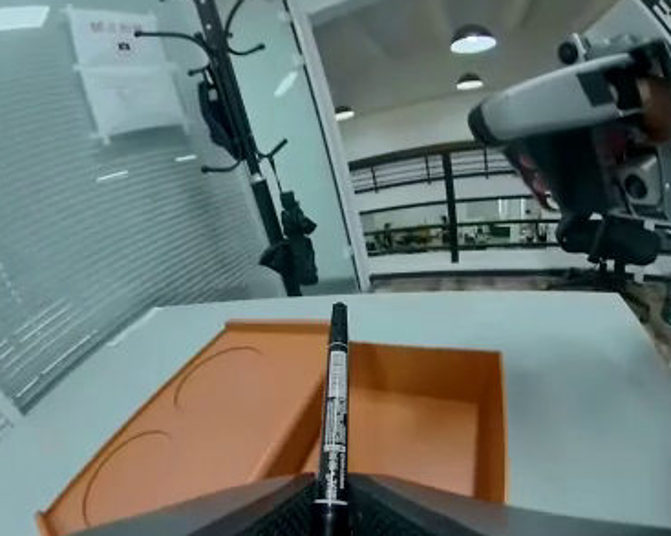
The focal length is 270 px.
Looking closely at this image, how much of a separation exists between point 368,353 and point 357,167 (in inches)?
86.53

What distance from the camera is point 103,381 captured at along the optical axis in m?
0.410

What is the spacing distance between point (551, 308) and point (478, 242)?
217.4cm

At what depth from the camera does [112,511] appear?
10.0 cm

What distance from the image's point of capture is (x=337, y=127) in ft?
6.729

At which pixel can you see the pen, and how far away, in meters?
(333, 394), 0.116 meters

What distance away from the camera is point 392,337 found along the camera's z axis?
12.67 inches

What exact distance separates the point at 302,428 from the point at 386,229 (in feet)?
7.820

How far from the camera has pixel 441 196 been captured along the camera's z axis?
7.365 feet

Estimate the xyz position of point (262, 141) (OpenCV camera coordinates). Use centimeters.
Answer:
(-37.0, -66.5, 141.9)

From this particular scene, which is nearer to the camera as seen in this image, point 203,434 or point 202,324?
point 203,434

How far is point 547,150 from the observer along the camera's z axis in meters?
0.146

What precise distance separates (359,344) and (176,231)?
85.7 centimetres

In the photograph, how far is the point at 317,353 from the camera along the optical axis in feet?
0.683

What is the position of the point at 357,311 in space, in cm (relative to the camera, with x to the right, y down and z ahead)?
(3.2, 6.4, 40.2)

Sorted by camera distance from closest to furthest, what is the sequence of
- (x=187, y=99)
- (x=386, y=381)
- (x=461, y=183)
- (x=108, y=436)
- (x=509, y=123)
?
(x=509, y=123), (x=386, y=381), (x=108, y=436), (x=187, y=99), (x=461, y=183)

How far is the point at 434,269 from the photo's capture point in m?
2.168

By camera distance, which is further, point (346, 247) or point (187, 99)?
point (346, 247)
